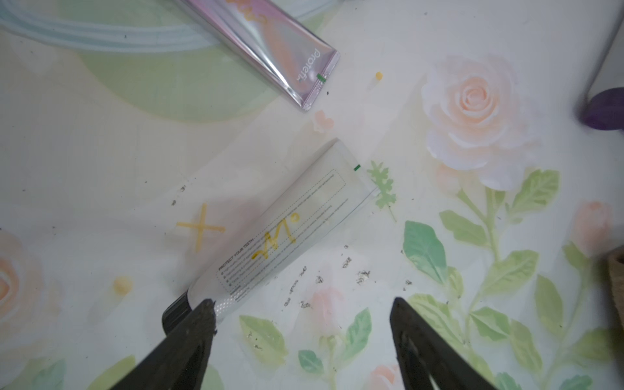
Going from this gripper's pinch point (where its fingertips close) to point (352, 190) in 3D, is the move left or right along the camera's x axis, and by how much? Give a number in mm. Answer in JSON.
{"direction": "right", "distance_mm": 34}

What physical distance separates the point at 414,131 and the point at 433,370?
150mm

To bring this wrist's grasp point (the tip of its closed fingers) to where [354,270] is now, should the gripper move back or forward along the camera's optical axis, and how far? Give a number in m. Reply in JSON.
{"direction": "forward", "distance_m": 0.070}

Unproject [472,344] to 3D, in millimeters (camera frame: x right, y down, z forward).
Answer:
(130, 114, 172)

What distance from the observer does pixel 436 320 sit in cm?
17.0

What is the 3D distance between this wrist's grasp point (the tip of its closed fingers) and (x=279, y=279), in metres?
0.070

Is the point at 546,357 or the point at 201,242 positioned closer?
the point at 201,242

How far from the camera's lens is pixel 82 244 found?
0.150 metres

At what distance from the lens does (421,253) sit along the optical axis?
170 millimetres

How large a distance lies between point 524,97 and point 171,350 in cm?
27.9

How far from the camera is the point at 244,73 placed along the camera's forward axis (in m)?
0.164

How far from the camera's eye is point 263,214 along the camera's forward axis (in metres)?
0.160

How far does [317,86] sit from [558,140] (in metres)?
0.209

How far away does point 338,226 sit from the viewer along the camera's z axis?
165 mm

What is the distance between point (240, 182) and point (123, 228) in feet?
0.281

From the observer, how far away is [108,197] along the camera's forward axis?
15.3 centimetres

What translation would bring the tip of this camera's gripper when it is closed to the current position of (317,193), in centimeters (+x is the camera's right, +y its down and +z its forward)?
(0.7, -4.8, 6.8)

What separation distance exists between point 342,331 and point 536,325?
161 mm

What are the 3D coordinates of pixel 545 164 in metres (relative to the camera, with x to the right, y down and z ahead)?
(0.200, -0.020, 0.182)

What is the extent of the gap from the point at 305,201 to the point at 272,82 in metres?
0.086

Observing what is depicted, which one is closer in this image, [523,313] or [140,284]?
[140,284]

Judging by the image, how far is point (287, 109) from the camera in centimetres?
16.6

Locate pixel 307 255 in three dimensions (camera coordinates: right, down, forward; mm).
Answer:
(0, 46, 163)

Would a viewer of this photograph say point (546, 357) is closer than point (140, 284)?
No

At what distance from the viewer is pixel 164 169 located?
15.6 cm
